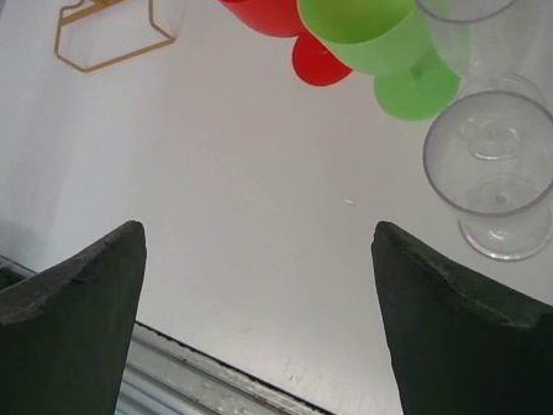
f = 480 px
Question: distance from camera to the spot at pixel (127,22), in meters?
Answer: ~0.608 meters

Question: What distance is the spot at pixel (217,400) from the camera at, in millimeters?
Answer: ~469 millimeters

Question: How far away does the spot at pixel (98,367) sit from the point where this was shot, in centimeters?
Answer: ~10.6 centimeters

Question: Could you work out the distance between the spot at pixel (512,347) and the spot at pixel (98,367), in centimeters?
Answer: ~8.2 centimeters

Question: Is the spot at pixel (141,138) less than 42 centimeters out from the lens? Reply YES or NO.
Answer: NO

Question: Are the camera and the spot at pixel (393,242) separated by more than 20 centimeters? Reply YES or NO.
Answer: NO

